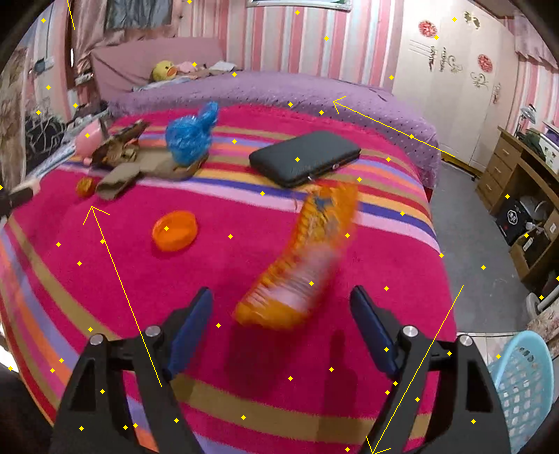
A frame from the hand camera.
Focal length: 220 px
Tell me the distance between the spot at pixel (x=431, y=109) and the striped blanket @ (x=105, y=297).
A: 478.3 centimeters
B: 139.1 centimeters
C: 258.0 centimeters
C: 258.0 centimeters

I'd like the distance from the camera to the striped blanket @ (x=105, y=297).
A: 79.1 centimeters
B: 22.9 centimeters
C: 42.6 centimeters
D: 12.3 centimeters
D: 12.3 centimeters

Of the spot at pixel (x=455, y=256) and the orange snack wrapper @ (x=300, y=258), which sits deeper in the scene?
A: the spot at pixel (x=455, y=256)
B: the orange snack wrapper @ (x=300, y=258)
A: the spot at pixel (x=455, y=256)

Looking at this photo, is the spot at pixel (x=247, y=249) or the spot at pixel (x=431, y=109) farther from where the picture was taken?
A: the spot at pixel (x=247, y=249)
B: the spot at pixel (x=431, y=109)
B: the spot at pixel (x=431, y=109)

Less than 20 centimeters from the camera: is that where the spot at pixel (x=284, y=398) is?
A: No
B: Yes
B: Yes

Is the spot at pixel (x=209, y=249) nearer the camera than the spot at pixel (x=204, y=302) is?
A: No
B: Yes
A: No

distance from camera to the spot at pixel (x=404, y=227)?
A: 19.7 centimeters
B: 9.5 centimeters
A: 19.7 centimeters

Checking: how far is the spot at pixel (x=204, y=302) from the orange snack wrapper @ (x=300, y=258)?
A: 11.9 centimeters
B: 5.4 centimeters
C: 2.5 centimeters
B: 5.4 centimeters

